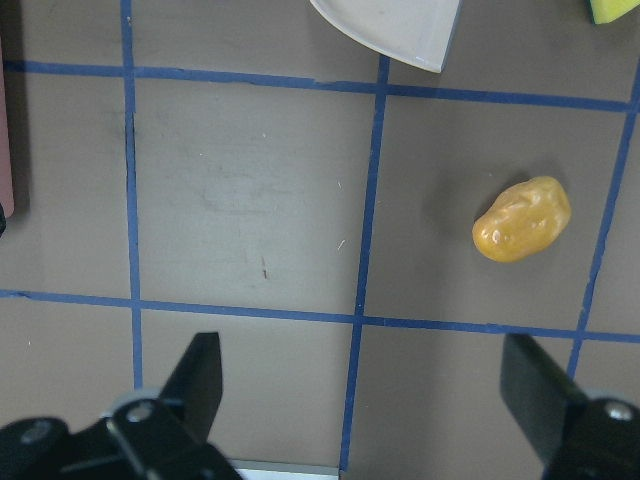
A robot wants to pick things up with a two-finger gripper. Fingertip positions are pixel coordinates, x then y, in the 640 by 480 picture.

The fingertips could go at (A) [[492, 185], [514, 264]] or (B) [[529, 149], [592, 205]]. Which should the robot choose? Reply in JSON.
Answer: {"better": "A", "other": "slips"}

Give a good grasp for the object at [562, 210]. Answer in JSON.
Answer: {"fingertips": [[496, 182], [549, 249]]}

